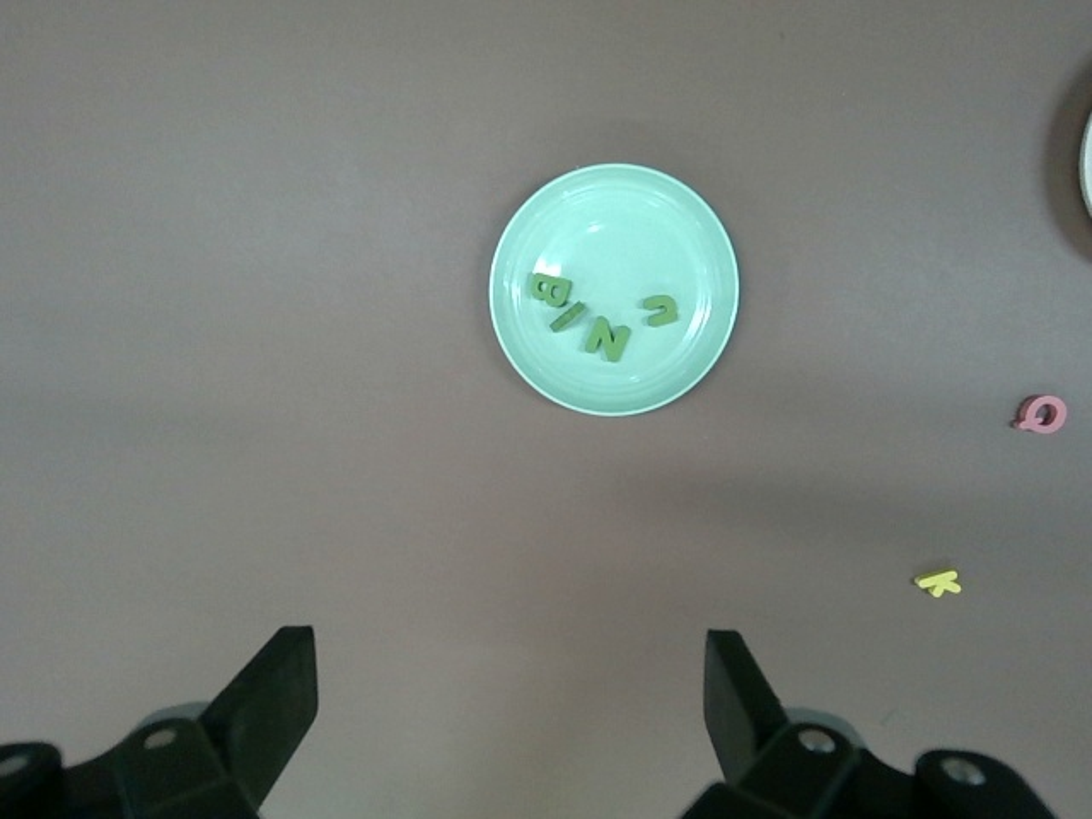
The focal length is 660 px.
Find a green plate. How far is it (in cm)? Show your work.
Location: (620, 234)
Endpoints: (614, 164), (614, 415)
Apparent span = 415 - 164 = 251 px
Real span ≈ 20.0 cm
Distance from the camera = focal length · real span / apparent span = 660 · 20.0 / 251 = 52.6 cm
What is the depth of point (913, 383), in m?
0.558
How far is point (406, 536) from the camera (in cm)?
60.4
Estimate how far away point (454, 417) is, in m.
0.582
